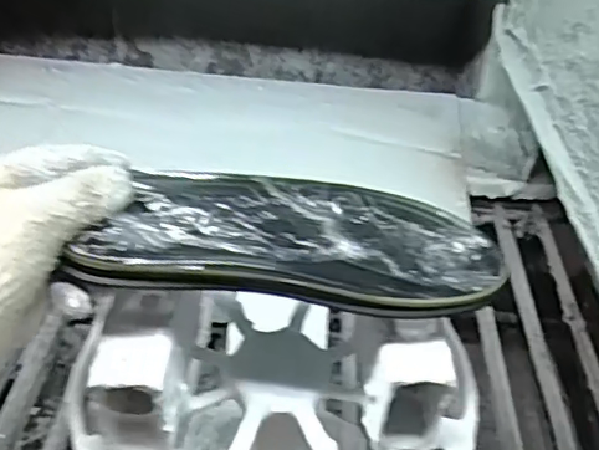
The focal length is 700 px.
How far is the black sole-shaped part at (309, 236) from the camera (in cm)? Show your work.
Edges: (79, 233), (505, 281)
Real size ~ 25.7 cm
Apparent size = sqrt((505 - 79)**2 + (281 - 233)**2) = 429 px
Depth = focal length * real size / apparent size = 700 * 25.7 / 429 = 41.9 cm
